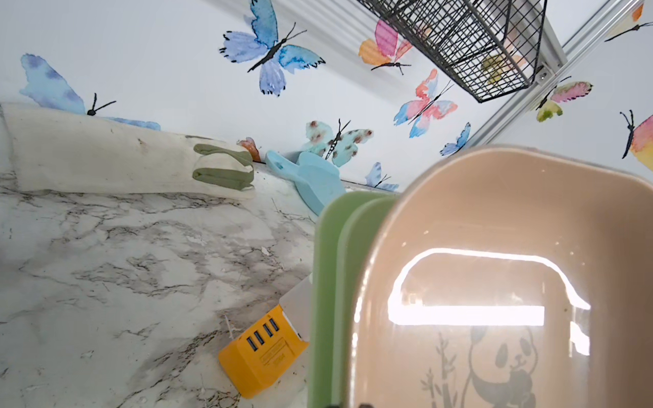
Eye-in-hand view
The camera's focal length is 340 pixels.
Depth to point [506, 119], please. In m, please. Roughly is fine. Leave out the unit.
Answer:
0.77
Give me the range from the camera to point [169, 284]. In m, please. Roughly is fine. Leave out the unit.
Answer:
0.33
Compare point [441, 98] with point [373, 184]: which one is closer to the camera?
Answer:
point [441, 98]
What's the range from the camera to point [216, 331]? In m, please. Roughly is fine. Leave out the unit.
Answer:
0.33
